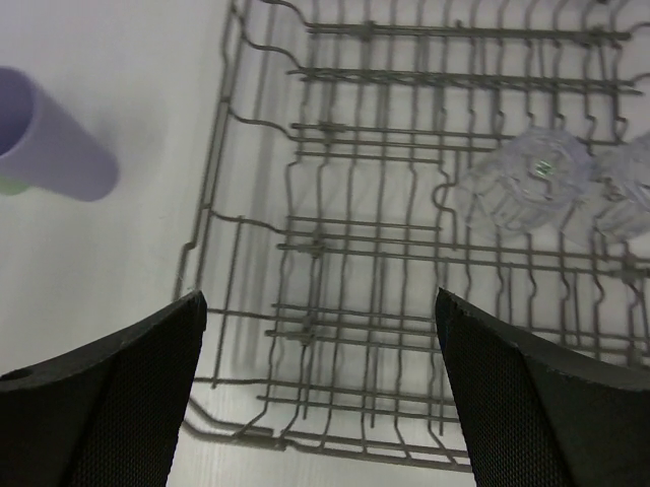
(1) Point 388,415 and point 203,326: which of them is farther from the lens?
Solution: point 388,415
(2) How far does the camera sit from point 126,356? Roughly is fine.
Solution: 4 inches
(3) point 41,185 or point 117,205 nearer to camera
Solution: point 41,185
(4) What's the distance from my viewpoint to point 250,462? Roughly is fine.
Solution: 14 inches
